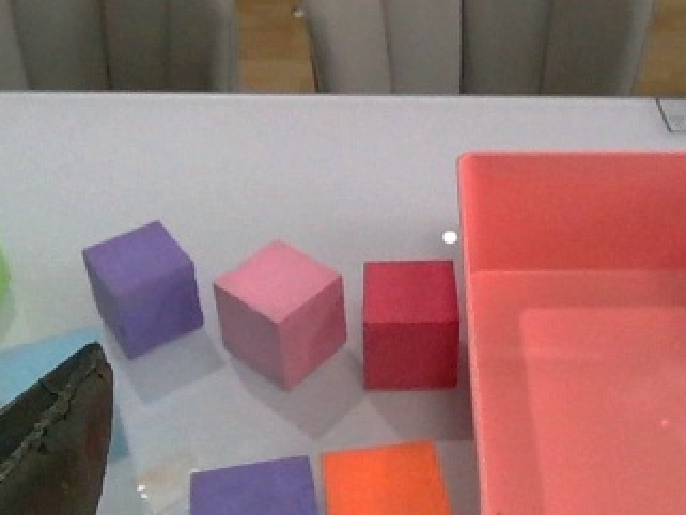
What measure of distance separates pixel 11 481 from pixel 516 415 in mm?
489

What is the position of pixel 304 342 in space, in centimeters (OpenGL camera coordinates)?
(-2.4, -5.5, -56.8)

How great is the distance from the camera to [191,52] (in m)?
1.125

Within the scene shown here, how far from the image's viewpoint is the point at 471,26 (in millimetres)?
1095

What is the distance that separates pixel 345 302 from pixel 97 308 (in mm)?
183

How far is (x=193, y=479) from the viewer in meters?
0.442

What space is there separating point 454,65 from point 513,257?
533 mm

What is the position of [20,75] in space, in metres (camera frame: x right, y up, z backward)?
(-0.457, 0.259, -1.216)

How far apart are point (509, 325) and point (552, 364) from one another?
4.6 centimetres

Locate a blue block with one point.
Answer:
(33, 364)

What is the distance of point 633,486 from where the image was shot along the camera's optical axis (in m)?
0.494

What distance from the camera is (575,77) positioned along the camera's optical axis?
42.53 inches

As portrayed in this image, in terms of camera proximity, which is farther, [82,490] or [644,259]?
[644,259]

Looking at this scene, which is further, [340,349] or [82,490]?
[340,349]

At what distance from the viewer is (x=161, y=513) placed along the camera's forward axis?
505 millimetres

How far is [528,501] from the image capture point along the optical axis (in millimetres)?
490

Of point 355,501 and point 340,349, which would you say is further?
point 340,349

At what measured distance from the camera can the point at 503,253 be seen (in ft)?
2.104
